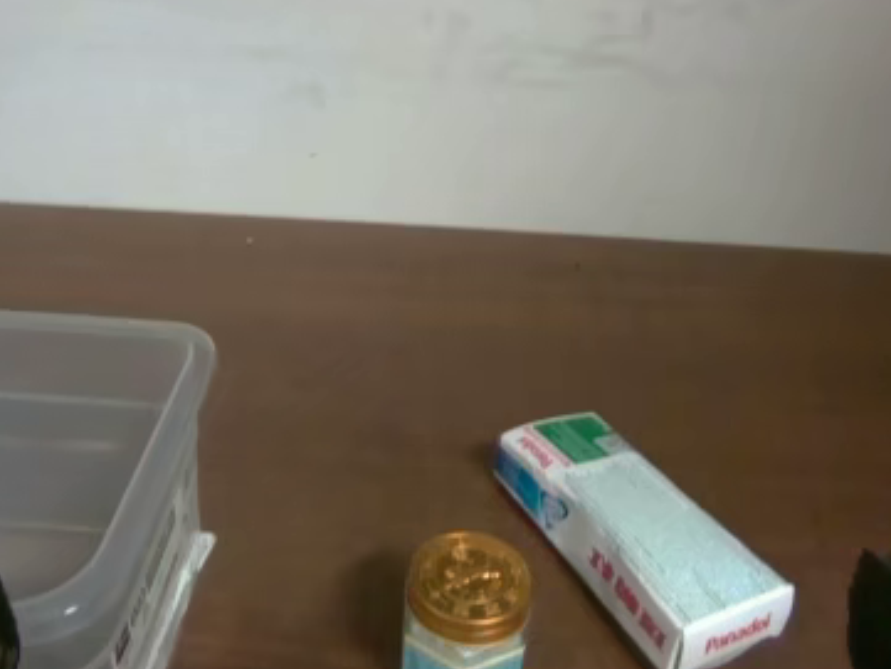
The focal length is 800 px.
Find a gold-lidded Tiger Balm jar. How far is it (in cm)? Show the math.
Pixel: (467, 583)
Endpoints: (405, 621), (523, 634)
Apparent span = sqrt((523 - 405)^2 + (634 - 621)^2) = 119 px
Actual span ≈ 3.7 cm
Distance = focal length * actual span / apparent span = 800 * 3.7 / 119 = 24.9 cm
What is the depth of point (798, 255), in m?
0.61
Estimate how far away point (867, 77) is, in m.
0.56
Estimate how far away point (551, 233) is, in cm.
62.5
